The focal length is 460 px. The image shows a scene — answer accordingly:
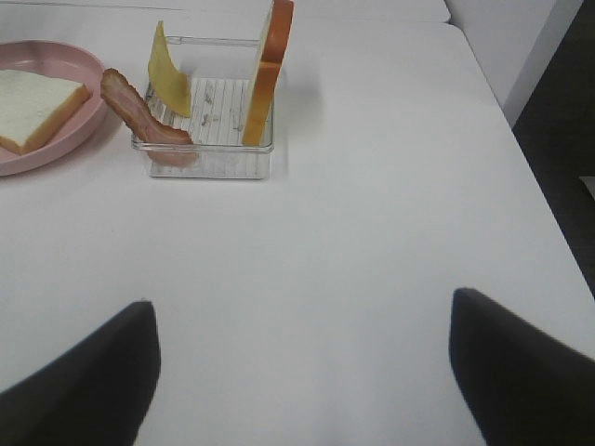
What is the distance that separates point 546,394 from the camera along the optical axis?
0.261 feet

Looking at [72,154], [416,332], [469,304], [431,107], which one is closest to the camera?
[469,304]

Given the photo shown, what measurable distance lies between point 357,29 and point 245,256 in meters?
0.413

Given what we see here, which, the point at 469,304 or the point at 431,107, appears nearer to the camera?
the point at 469,304

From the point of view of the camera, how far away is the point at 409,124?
539 mm

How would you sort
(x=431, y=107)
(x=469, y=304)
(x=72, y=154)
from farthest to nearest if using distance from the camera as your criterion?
(x=431, y=107) → (x=72, y=154) → (x=469, y=304)

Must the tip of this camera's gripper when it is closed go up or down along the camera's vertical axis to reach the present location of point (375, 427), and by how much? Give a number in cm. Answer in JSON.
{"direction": "down", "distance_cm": 12.2}

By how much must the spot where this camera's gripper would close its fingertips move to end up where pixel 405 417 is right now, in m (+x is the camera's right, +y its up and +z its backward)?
(0.076, -0.118, -0.210)

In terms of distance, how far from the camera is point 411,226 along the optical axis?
442mm

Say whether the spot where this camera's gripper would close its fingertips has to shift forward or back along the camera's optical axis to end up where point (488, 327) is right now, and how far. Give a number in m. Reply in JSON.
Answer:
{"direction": "back", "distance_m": 0.021}

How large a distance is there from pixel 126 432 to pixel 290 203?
358 mm

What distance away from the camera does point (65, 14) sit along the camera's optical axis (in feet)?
2.117

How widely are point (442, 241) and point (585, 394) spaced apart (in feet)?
1.222

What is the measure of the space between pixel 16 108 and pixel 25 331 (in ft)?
0.816

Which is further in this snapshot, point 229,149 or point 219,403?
point 229,149

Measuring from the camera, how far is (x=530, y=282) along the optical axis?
1.343 ft

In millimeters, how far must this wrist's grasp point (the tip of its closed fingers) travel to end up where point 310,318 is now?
261

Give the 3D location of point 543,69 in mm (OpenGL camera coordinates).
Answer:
(280, 156, -535)

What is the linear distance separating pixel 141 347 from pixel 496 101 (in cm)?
57.4

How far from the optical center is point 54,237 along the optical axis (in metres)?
0.412

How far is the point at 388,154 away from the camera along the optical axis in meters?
0.505

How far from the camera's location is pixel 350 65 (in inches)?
23.95

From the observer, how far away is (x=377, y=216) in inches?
17.64

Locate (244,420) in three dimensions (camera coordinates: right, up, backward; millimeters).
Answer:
(-37, -148, -323)

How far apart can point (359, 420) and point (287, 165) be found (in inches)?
10.03

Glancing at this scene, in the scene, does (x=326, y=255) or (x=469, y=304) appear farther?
(x=326, y=255)

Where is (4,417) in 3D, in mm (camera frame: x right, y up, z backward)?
(-44, -32, -70)
